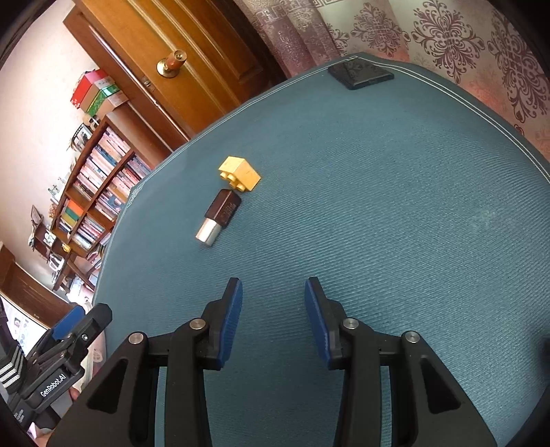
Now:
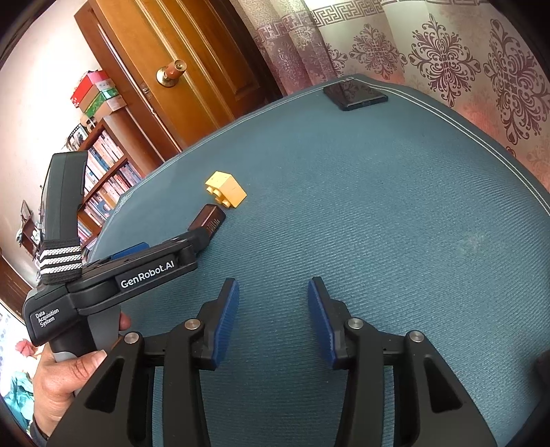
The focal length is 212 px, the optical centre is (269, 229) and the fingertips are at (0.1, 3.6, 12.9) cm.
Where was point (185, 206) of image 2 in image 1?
[199, 193]
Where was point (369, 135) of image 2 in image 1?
[378, 114]
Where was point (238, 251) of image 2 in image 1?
[257, 233]
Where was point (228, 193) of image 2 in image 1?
[243, 177]
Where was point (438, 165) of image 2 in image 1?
[448, 142]
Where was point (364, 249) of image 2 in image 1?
[381, 225]
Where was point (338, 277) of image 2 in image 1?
[356, 253]
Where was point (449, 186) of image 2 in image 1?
[460, 163]
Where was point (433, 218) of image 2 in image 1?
[446, 195]
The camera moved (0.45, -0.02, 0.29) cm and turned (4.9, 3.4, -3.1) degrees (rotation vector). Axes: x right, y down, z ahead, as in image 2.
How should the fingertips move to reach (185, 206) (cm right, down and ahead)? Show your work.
Match in image 1: (199, 193)
Lens distortion: small
Without the rotation = (199, 193) rotated by (-4.9, -3.4, 3.1) degrees = (187, 207)
Disparity in x = 187 - 185 = 2 px, too small to triangulate
Depth by eye ~ 28.1 cm
Right of the camera ~ -11.9 cm
Down from the camera ~ -3.2 cm
Offset = (right, down, depth) - fingertips = (-11.9, -3.2, 28.1) - (0.1, 3.6, 12.9) = (-12.0, -6.8, 15.2) cm
Would closing now pinch that exact spot? no
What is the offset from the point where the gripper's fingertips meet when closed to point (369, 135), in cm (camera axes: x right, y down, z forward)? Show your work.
Match in image 1: (378, 114)
Lens distortion: too large to triangulate
Depth by eye ~ 20.0 cm
Right of the camera ~ 11.1 cm
Down from the camera ~ -10.4 cm
Offset = (right, down, depth) - fingertips = (11.1, -10.4, 20.0) - (0.1, 3.6, 12.9) = (11.0, -14.0, 7.1) cm
Would closing now pinch that exact spot? no
